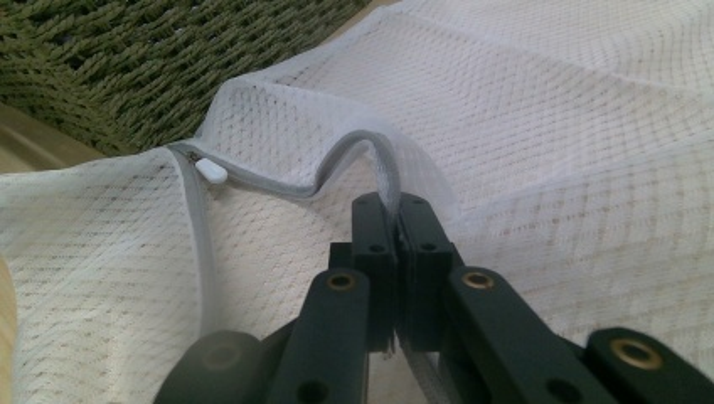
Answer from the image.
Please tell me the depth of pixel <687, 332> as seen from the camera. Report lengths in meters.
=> 0.107
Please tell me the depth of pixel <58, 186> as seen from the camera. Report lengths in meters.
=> 0.174
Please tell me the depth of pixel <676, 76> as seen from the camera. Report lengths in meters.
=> 0.201
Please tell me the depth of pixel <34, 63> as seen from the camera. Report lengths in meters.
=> 0.186
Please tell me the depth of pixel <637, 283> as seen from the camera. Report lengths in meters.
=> 0.131
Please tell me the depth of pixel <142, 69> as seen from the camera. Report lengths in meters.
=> 0.197
